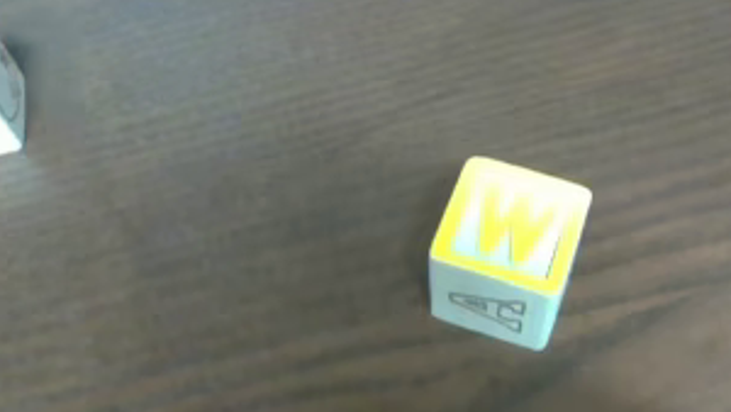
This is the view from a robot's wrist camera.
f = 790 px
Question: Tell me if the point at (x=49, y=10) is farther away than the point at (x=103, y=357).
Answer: yes

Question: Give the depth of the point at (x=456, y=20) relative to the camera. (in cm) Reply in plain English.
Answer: I'd estimate 25.4 centimetres.

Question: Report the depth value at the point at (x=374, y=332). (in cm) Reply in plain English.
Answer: The camera is 19.7 centimetres from the point at (x=374, y=332).

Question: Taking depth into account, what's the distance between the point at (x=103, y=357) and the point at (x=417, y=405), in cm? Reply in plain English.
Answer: That's roughly 8.1 centimetres.

